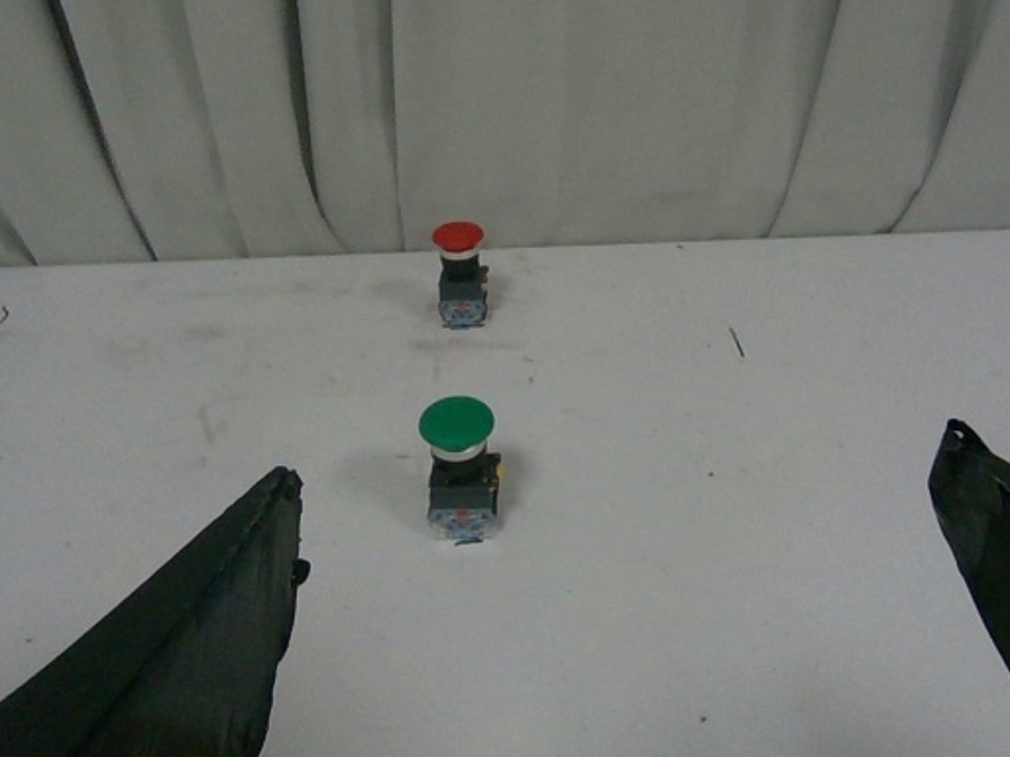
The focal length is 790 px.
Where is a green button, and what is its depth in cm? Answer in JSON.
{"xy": [456, 423], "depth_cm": 39.3}
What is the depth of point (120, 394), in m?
0.54
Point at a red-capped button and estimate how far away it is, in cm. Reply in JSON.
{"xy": [456, 236], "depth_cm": 57.4}
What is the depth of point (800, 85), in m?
0.62
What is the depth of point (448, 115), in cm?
62.2
